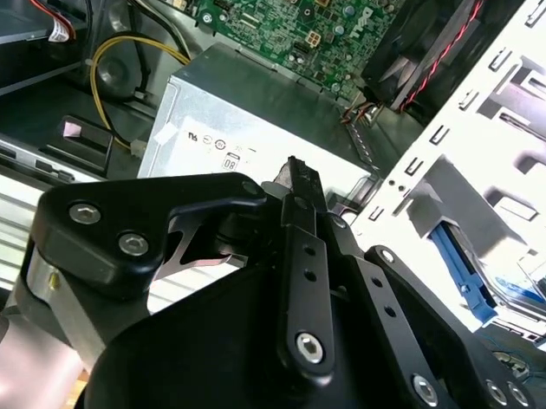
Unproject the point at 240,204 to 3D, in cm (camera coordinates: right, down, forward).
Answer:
(-1.0, 0.0, 10.9)

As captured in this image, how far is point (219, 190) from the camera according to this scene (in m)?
0.109

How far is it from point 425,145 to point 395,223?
251mm

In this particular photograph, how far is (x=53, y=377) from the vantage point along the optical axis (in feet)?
1.259

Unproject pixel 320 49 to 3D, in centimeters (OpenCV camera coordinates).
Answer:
(4.3, -14.0, 30.8)

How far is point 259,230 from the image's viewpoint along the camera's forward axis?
0.115 meters

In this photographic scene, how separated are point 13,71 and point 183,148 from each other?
0.141 meters

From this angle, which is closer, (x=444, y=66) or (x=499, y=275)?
(x=444, y=66)

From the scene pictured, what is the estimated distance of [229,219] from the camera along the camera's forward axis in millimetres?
110

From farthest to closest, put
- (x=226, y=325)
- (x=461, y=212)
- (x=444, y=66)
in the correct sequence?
1. (x=461, y=212)
2. (x=444, y=66)
3. (x=226, y=325)

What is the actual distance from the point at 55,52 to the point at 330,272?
29.2 centimetres

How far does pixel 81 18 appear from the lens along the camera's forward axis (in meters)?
0.300

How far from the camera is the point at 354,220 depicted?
0.726 feet

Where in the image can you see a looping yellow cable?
(125, 38)

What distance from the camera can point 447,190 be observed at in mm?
348

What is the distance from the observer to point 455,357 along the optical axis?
3.49 inches

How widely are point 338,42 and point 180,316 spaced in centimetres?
29.8

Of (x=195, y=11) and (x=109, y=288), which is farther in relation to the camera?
(x=195, y=11)
